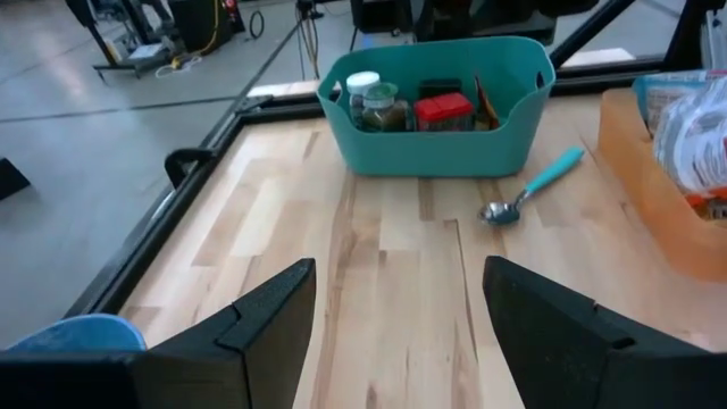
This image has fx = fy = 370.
How much more forward travel do the fingers need to be level with the pale blue handle? Reply in plain English.
=> Looking down the gripper's axis, the fingertips are behind the pale blue handle by 13.8 inches.
Which way should the end effector shift to line up with the spoon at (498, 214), left or right? Reply in plain English.
=> With the gripper as reference, the spoon sits to the right.
depth of the spoon
Reply in plain English.
=> From the look of it, the spoon is 15.5 inches from the camera.
How far left/right must the TCP travel to sit in line with the pale blue handle? Reply in plain English.
=> To be in line with the pale blue handle, the fingertips should slide 9.4 inches to the right.
